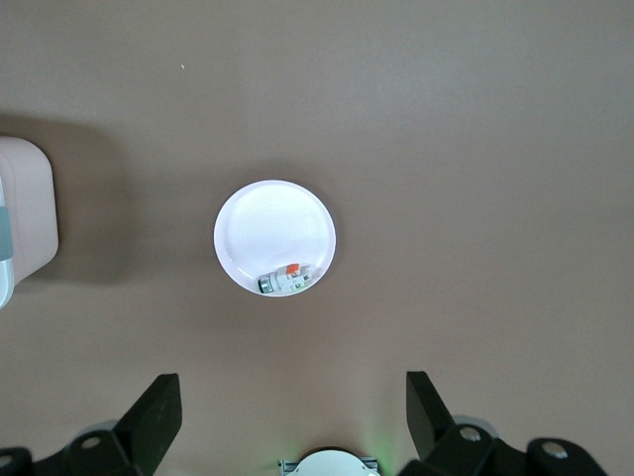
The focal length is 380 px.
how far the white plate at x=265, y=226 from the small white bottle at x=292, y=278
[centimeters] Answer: 8.9 centimetres
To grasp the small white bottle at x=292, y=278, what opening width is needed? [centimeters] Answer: 4.2 centimetres
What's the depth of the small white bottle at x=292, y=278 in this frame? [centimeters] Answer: 58.0 centimetres
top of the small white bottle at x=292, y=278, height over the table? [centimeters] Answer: 3.5 centimetres
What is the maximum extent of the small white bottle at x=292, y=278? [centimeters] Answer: 8.4 centimetres
